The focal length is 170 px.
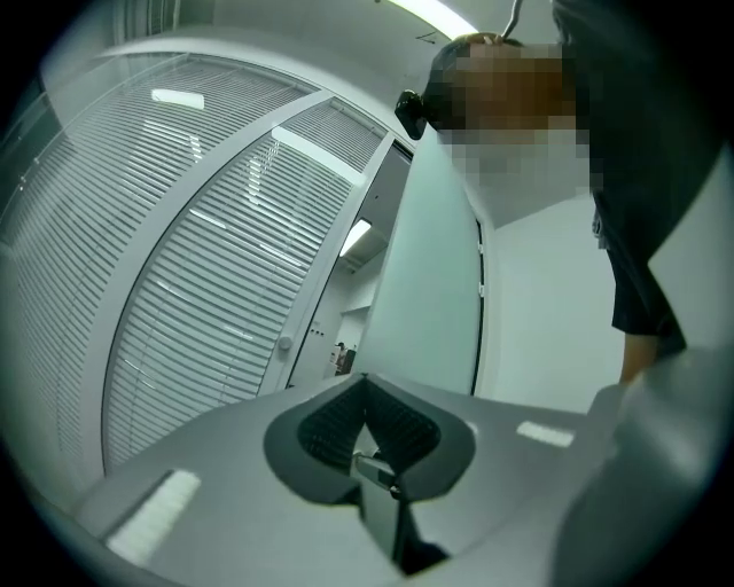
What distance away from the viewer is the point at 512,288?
87.1 centimetres

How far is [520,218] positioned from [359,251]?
9.189 feet

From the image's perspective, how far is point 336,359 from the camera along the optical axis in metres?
3.387

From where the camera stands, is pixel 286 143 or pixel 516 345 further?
pixel 516 345

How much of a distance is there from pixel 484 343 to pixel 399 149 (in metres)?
1.077

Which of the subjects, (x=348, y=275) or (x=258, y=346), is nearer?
(x=258, y=346)

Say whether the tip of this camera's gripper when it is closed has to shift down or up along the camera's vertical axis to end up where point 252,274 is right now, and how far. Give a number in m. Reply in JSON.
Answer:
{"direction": "up", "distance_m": 0.093}

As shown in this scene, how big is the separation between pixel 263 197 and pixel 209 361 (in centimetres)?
42.9

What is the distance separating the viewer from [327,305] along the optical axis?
3.530m

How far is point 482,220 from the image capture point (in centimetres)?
102.1

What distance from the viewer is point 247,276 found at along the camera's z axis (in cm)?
35.6

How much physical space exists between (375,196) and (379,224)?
493mm

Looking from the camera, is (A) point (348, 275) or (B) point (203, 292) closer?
(B) point (203, 292)

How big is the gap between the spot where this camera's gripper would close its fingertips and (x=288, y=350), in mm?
325

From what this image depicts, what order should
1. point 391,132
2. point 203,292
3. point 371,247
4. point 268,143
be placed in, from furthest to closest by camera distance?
1. point 371,247
2. point 391,132
3. point 268,143
4. point 203,292

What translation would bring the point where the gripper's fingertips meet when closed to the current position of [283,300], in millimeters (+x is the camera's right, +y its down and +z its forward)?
(-200, -32, 275)

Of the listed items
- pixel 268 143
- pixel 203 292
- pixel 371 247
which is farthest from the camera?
pixel 371 247

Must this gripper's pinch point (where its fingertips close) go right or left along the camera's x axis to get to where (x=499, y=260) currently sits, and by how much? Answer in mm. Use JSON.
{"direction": "right", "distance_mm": 912}

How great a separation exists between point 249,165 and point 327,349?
339.2 cm

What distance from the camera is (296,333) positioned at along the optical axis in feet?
1.248

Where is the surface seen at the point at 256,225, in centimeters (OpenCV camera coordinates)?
(-27.7, -16.9, 38.2)

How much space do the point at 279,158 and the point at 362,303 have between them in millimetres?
2595

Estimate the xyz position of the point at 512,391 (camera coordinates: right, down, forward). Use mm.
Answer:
(736, 503, 644)

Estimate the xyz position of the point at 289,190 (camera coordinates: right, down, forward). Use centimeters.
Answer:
(-22.0, -29.4, 43.9)

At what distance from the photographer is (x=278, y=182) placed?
1.397 ft

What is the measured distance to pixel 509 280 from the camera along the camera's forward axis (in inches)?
35.47

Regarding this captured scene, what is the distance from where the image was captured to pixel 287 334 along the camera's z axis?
0.370 meters
